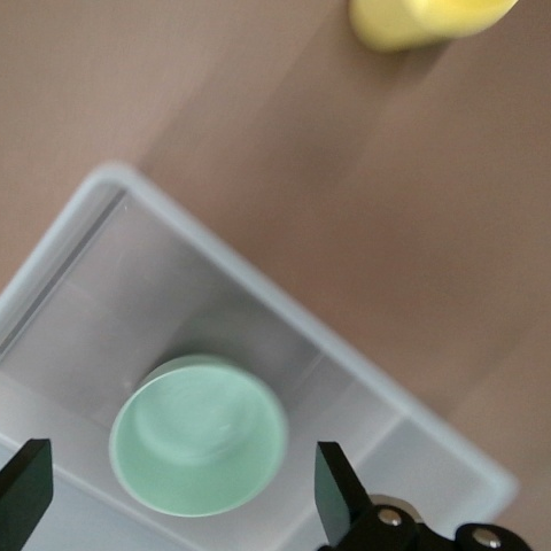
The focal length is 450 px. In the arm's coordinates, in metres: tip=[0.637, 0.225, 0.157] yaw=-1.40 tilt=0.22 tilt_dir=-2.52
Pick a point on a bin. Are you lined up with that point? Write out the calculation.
Bin: pixel (49, 277)
Spot straight below the gripper: (177, 305)
Error right in the picture ~ -0.086 m
Error up in the picture ~ 0.024 m
Picture right, in the arm's axes = (cos(yaw), sin(yaw)) = (cos(-1.40), sin(-1.40)) = (0.170, -0.985)
Picture up, in the arm's axes = (-sin(yaw), cos(yaw)) = (0.985, 0.170)
Move = error right * picture right + error up * picture up = -0.086 * (0.170, -0.985) + 0.024 * (0.985, 0.170) = (0.009, 0.089) m
Goal = tip + move = (0.637, 0.225) + (0.009, 0.089) = (0.646, 0.314) m
Distance to move = sqrt(0.009**2 + 0.089**2) = 0.089 m
Lined up (within 0.02 m)? 0.089 >= 0.02, so no
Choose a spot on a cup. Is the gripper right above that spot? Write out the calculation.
Cup: pixel (423, 17)
Spot straight below the gripper: (177, 305)
Error right in the picture ~ 0.135 m
Error up in the picture ~ 0.172 m
Picture right, in the arm's axes = (cos(yaw), sin(yaw)) = (cos(-1.40), sin(-1.40)) = (0.170, -0.985)
Picture up, in the arm's axes = (-sin(yaw), cos(yaw)) = (0.985, 0.170)
Move = error right * picture right + error up * picture up = 0.135 * (0.170, -0.985) + 0.172 * (0.985, 0.170) = (0.192, -0.104) m
Goal = tip + move = (0.637, 0.225) + (0.192, -0.104) = (0.829, 0.121) m
Distance to move = sqrt(0.192**2 + (-0.104)**2) = 0.218 m
Lined up (within 0.02 m)? 0.218 >= 0.02, so no
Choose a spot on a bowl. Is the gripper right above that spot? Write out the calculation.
Bowl: pixel (198, 432)
Spot straight below the gripper: (177, 305)
Error right in the picture ~ 0.011 m
Error up in the picture ~ -0.094 m
Picture right, in the arm's axes = (cos(yaw), sin(yaw)) = (cos(-1.40), sin(-1.40)) = (0.170, -0.985)
Picture up, in the arm's axes = (-sin(yaw), cos(yaw)) = (0.985, 0.170)
Move = error right * picture right + error up * picture up = 0.011 * (0.170, -0.985) + (-0.094) * (0.985, 0.170) = (-0.091, -0.027) m
Goal = tip + move = (0.637, 0.225) + (-0.091, -0.027) = (0.546, 0.198) m
Distance to move = sqrt((-0.091)**2 + (-0.027)**2) = 0.095 m
Lined up (within 0.02 m)? 0.095 >= 0.02, so no
